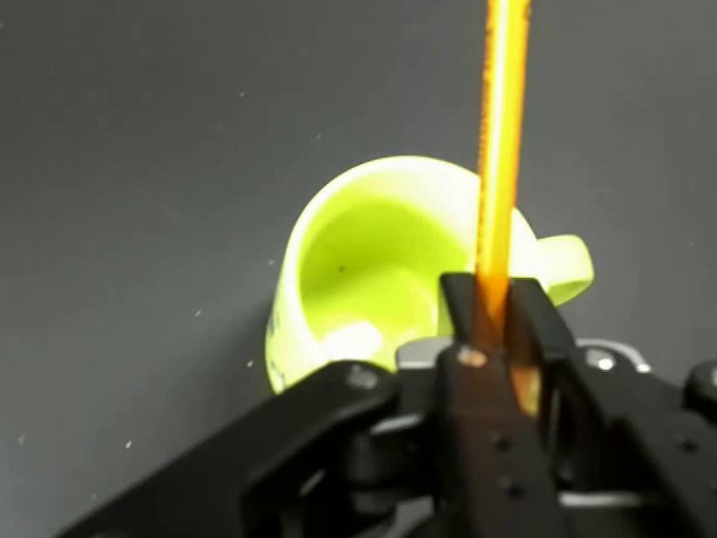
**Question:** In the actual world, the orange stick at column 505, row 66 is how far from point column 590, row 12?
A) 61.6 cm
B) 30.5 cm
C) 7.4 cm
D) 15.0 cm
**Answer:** B

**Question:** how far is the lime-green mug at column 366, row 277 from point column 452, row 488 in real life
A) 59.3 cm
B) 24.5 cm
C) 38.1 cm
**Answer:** B

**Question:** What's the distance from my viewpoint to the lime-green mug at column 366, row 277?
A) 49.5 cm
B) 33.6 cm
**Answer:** B

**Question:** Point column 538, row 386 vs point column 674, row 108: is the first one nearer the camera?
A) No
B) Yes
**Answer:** B

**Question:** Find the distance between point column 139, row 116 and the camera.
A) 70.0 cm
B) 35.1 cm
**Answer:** B

